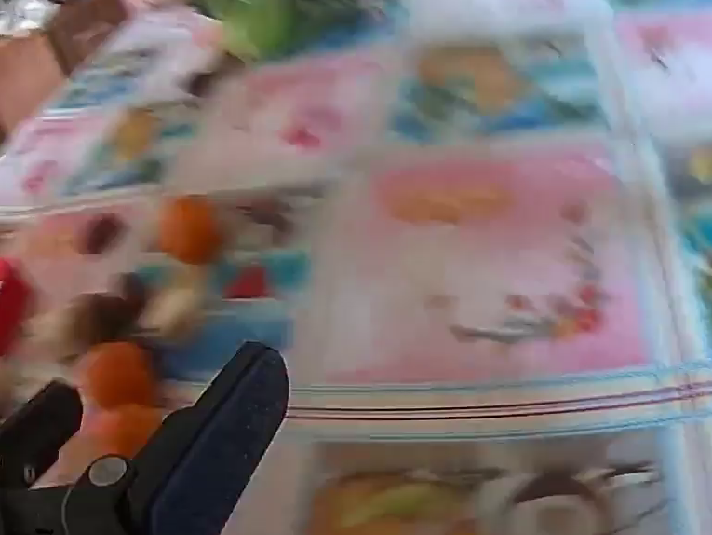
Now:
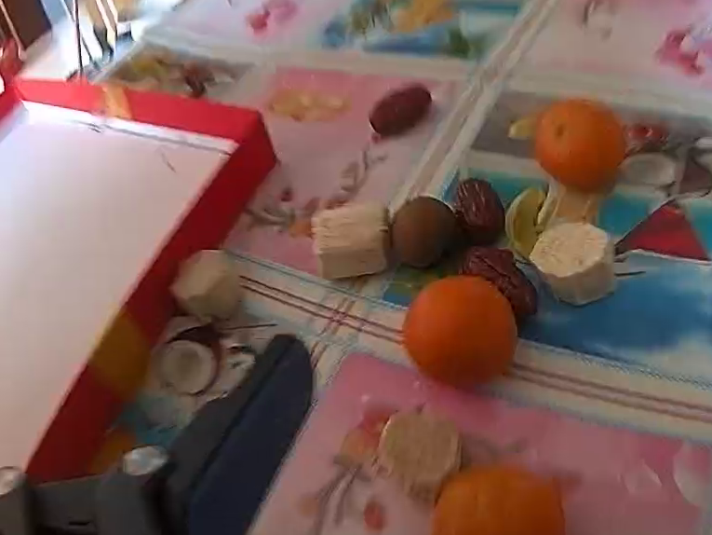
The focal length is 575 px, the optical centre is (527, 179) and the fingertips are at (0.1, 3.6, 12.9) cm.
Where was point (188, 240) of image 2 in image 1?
out of view
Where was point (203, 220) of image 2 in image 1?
out of view
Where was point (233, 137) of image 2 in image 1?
[0, 279]
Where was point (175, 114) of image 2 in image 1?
out of view
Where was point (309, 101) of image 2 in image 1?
[53, 240]
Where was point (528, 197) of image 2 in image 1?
[161, 277]
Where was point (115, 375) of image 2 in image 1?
out of view
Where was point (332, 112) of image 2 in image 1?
[66, 245]
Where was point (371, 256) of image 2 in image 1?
[70, 342]
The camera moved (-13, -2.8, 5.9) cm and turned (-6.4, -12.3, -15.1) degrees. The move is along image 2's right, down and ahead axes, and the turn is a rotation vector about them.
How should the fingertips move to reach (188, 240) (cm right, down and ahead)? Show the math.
Same point in image 1: out of view, so can't triangulate
Depth by eye: about 19.8 cm
Right of the camera: about -13.4 cm
Down from the camera: about 2.4 cm
From the fingertips = (right, down, depth) - fingertips = (-13.4, 2.4, 19.8) - (0.1, 3.6, 12.9) = (-13.5, -1.2, 6.9) cm
Between the fingers? no
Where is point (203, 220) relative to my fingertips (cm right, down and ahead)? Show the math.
Same point in image 1: out of view, so can't triangulate
Depth by eye: about 20.6 cm
Right of the camera: about -13.2 cm
Down from the camera: about 1.7 cm
From the fingertips = (right, down, depth) - fingertips = (-13.2, 1.7, 20.6) - (0.1, 3.6, 12.9) = (-13.3, -1.9, 7.7) cm
Between the fingers? no
